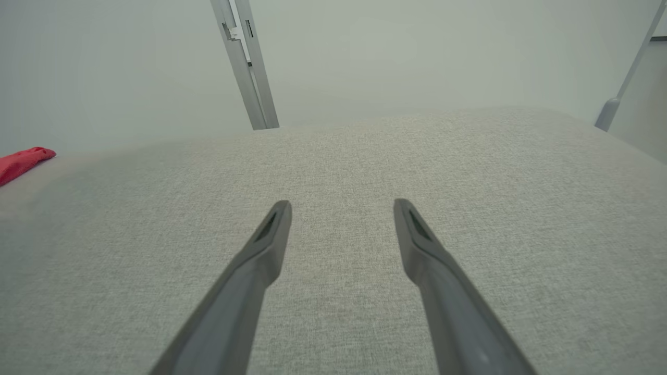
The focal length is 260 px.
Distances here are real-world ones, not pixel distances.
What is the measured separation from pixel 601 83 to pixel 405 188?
0.815 meters

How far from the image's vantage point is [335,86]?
657 millimetres

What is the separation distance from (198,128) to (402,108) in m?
0.568

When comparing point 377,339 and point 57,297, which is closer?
point 377,339

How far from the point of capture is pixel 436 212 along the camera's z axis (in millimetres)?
217

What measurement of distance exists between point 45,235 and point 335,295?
0.304m

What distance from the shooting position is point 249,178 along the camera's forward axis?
28.2 centimetres

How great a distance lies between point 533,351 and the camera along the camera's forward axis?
0.442 feet

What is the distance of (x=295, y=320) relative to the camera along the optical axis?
0.523 feet

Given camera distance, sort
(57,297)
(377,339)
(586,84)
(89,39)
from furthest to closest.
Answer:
1. (586,84)
2. (89,39)
3. (57,297)
4. (377,339)

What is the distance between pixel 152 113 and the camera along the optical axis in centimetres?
69.4

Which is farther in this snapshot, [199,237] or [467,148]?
[467,148]

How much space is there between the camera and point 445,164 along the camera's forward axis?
272 mm

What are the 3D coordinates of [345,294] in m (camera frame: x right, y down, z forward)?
(0.008, 0.072, 0.169)

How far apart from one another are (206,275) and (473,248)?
198mm

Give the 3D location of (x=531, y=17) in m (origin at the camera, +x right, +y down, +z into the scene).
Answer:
(0.454, -0.386, 0.568)

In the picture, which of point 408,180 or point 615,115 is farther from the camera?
point 615,115

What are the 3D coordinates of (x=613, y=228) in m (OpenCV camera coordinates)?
(0.216, 0.033, 0.189)

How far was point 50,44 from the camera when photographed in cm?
58.4

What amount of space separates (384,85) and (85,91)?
2.591ft

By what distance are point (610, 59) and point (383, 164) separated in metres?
0.797

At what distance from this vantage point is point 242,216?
234mm

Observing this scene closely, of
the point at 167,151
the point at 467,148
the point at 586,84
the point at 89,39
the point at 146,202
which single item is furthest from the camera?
the point at 586,84
